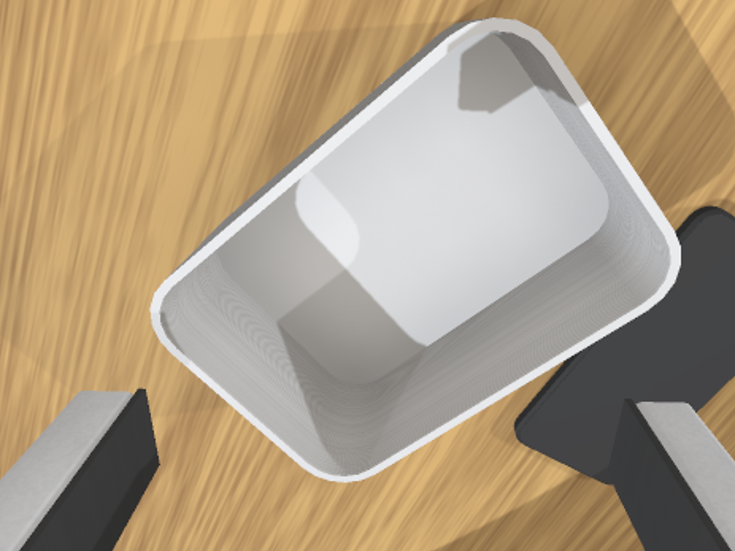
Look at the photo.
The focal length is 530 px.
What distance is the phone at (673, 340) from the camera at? 0.242 metres
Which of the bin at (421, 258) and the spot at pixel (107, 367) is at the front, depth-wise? the bin at (421, 258)
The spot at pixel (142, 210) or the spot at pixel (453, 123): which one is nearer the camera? the spot at pixel (453, 123)
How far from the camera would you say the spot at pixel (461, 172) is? 0.221 metres
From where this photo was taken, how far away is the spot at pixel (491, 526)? 0.316 metres
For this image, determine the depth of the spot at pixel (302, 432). 0.227 metres
